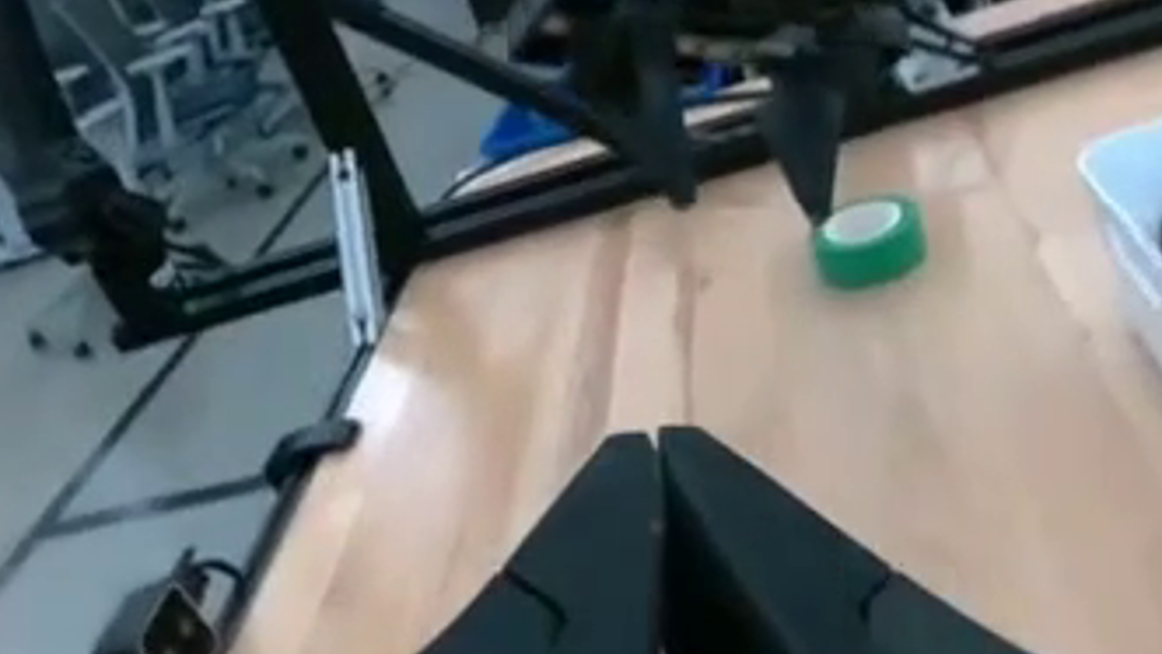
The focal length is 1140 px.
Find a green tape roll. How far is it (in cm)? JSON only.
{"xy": [866, 239], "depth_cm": 61.9}
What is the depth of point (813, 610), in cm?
6.9
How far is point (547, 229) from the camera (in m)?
0.869
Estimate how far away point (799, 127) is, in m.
0.500
